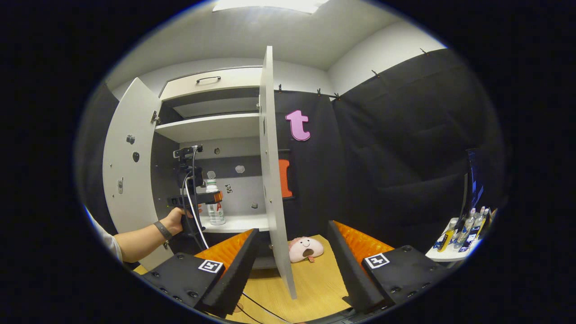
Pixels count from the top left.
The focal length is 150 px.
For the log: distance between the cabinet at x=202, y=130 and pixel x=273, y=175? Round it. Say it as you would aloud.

fifty-four centimetres

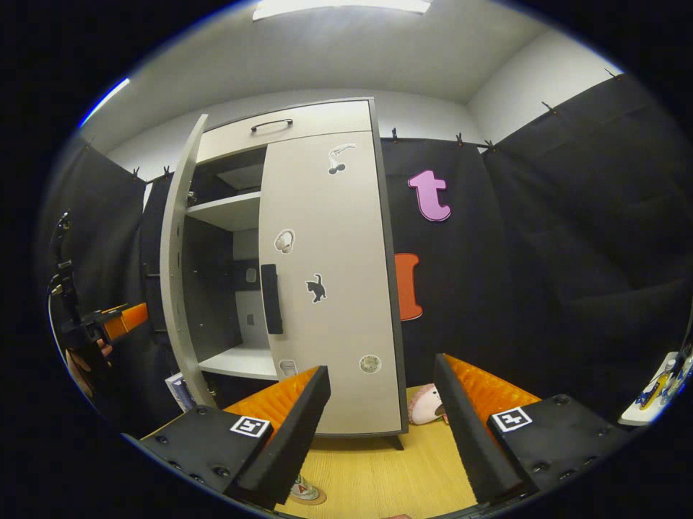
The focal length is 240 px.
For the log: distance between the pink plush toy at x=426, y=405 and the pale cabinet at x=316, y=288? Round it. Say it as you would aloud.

seventy-one centimetres

